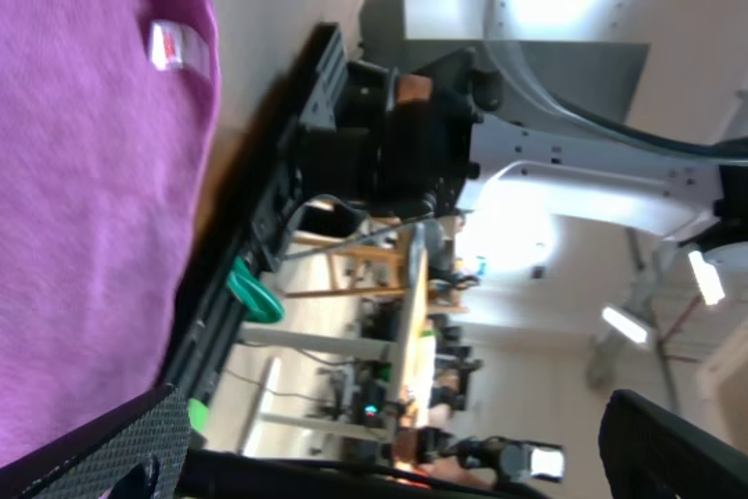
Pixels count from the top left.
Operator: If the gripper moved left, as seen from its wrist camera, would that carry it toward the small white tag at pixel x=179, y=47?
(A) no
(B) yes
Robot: B
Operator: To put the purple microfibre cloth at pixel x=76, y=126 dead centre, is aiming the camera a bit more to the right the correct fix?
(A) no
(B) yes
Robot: A
